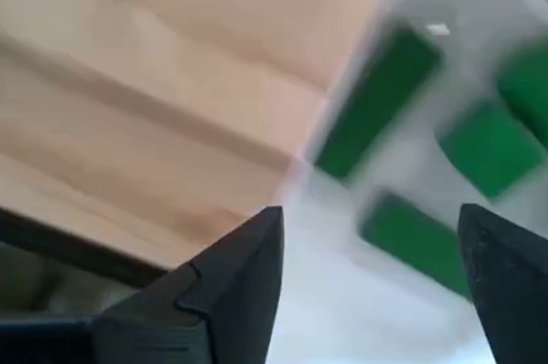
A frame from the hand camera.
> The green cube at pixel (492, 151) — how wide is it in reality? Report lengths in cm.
3.7 centimeters
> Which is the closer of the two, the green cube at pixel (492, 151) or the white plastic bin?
the green cube
